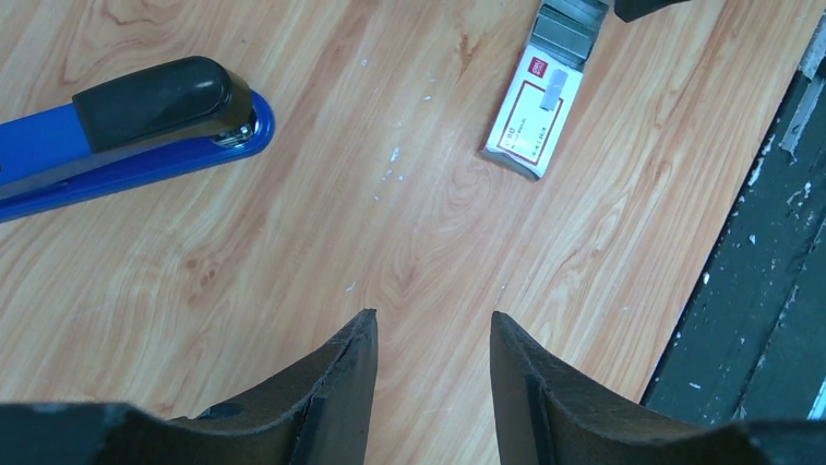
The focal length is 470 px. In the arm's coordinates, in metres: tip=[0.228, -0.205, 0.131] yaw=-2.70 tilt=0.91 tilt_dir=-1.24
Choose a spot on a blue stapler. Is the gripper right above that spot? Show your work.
Blue stapler: pixel (176, 119)
Where the gripper would land: (401, 297)
Offset right in the picture ≈ -0.100 m
Offset up in the picture ≈ 0.077 m
Picture right, in the arm's axes = (cos(yaw), sin(yaw)) = (cos(-2.70), sin(-2.70)) = (-0.904, -0.427)
Picture up, in the arm's axes = (-sin(yaw), cos(yaw)) = (0.427, -0.904)
Move = offset right * picture right + offset up * picture up = -0.100 * (-0.904, -0.427) + 0.077 * (0.427, -0.904) = (0.123, -0.027) m
Target = tip + move = (0.228, -0.205) + (0.123, -0.027) = (0.351, -0.232) m
Length of the move = sqrt(0.123^2 + (-0.027)^2) = 0.126 m
Lined up (within 0.02 m)? 0.126 >= 0.02, so no
